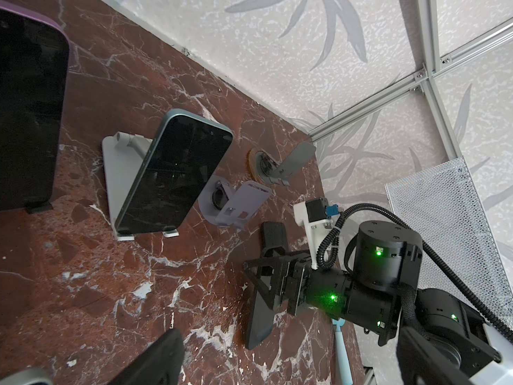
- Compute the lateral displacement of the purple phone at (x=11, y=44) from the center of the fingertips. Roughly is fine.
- Left: 15 cm.
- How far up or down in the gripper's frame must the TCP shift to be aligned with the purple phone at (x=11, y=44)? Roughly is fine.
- Up: 11 cm.
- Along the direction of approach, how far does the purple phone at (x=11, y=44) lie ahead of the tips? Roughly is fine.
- 9 cm.
